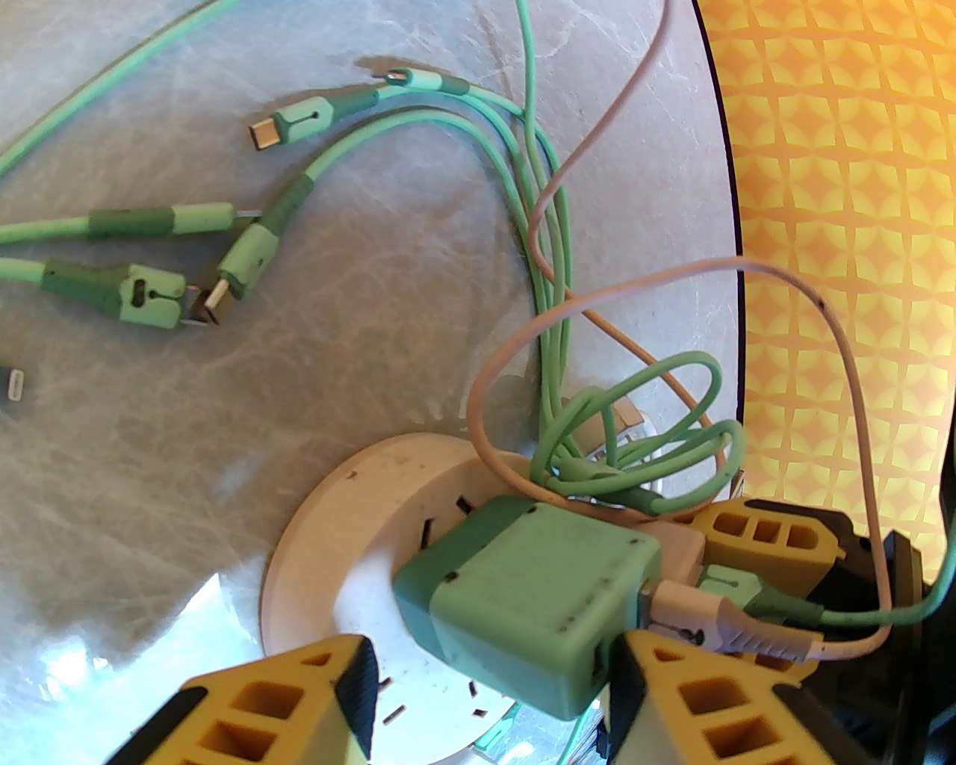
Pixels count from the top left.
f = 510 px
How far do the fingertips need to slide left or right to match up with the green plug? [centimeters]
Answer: Estimate: 1.6 cm right.
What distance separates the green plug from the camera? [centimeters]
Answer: That's 8.8 cm.
